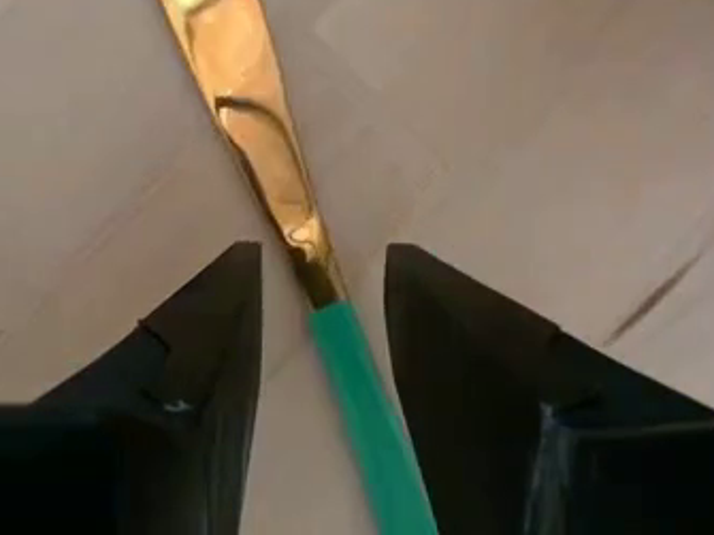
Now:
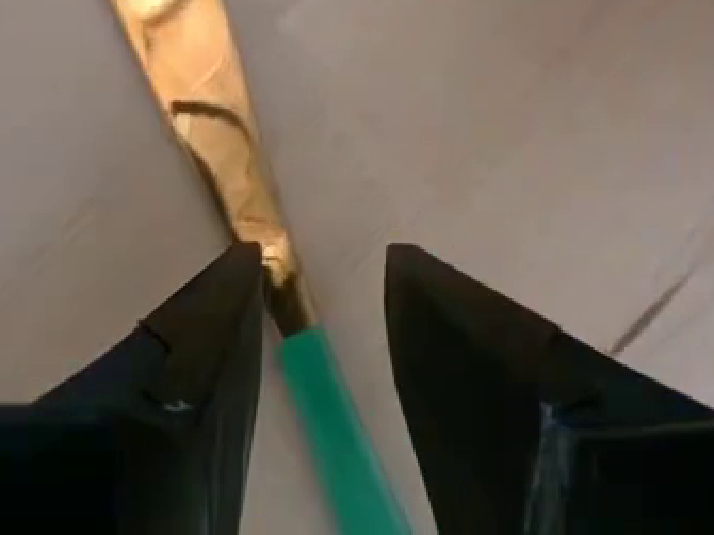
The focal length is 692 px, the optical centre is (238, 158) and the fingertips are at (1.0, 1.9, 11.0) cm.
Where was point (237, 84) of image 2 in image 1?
[273, 80]
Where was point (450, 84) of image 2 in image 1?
[473, 79]
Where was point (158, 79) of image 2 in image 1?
[202, 74]
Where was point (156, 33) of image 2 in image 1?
[202, 32]
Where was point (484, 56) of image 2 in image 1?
[506, 54]
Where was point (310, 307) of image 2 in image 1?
[338, 284]
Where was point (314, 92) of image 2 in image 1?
[346, 86]
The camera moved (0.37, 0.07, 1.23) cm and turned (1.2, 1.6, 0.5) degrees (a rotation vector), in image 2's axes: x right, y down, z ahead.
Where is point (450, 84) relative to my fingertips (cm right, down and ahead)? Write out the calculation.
Same point in image 1: (473, 79)
Lens distortion: small
Without the rotation = (473, 79) rotated by (-1.2, -1.6, -0.5) degrees = (451, 92)
Disparity in y = 92 - 84 = 8 px, too small to triangulate
Depth ~ 14.0 cm
Right of the camera = (x - centre x) * depth / focal length = (450 - 238) * 14.0 / 692 = 4.3 cm
Down from the camera = (y - centre y) * depth / focal length = (84 - 158) * 14.0 / 692 = -1.5 cm
Offset = (right, down, depth) - fingertips = (4.3, -1.5, 14.0) - (1.0, 1.9, 11.0) = (3.3, -3.4, 3.0) cm
Would closing now pinch that exact spot? no
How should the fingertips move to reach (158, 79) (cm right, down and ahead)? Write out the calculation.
Same point in image 1: (202, 74)
Lens distortion: small
Without the rotation = (202, 74) rotated by (-1.2, -1.6, -0.5) degrees = (182, 89)
Disparity in x = 182 - 158 = 24 px
Pixels from centre = 182 - 238 = -56 px
Depth = (focal length * move right - pixels from centre * move ahead) / disparity = (692 * 0.37 - (-56) * 1.23) / 24 = (256.04 - (-68.88)) / 24 = 324.92 / 24 = 13.5 cm
Right of the camera = (x - centre x) * depth / focal length = (158 - 238) * 13.5 / 692 = -1.6 cm
Down from the camera = (y - centre y) * depth / focal length = (79 - 158) * 13.5 / 692 = -1.5 cm
Offset = (right, down, depth) - fingertips = (-1.6, -1.5, 13.5) - (1.0, 1.9, 11.0) = (-2.6, -3.4, 2.5) cm
Would closing now pinch that exact spot? no
